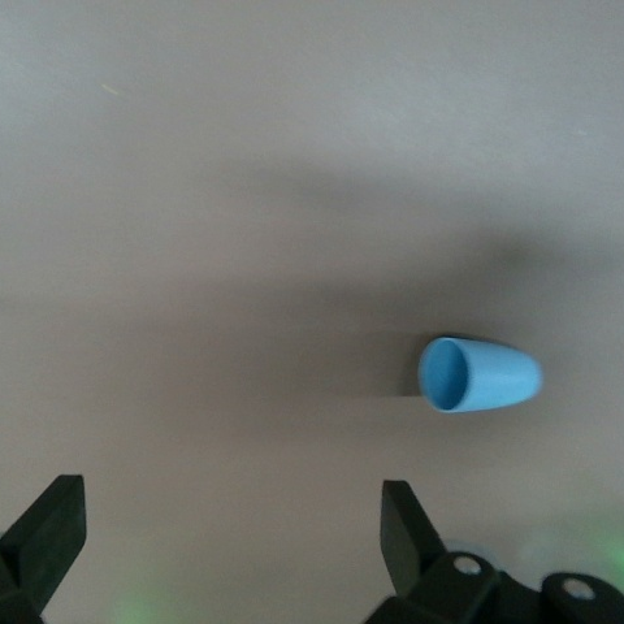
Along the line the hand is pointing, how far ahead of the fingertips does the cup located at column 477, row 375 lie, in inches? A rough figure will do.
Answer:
About 13 in
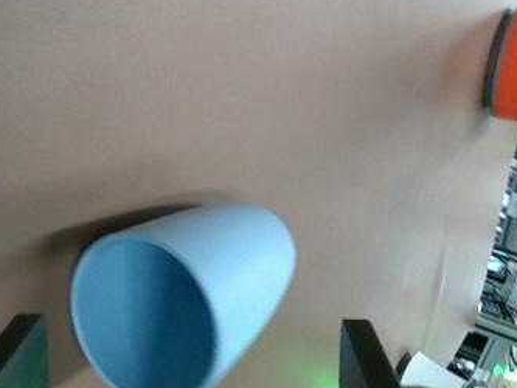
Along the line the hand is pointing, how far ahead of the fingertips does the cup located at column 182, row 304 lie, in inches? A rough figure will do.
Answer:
About 5 in
